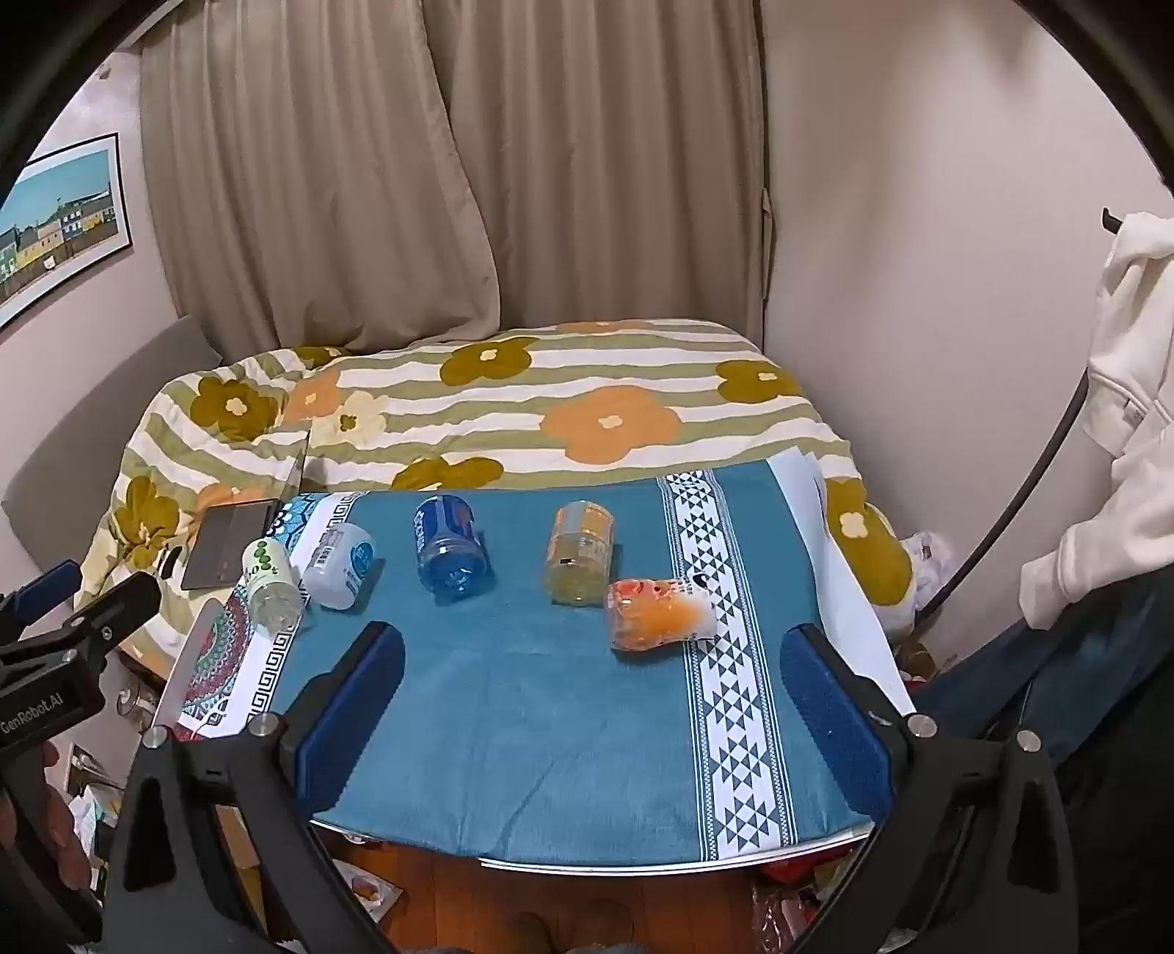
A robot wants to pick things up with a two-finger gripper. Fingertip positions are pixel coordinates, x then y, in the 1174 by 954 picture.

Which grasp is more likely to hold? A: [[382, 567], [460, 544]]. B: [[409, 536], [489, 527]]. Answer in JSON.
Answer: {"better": "B", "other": "finger_hits_object"}

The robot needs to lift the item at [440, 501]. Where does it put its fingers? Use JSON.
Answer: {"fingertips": [[411, 556], [487, 532]]}

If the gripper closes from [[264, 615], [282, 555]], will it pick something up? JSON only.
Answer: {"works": false, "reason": "too_narrow"}

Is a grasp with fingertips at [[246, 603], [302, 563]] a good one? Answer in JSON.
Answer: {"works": true}

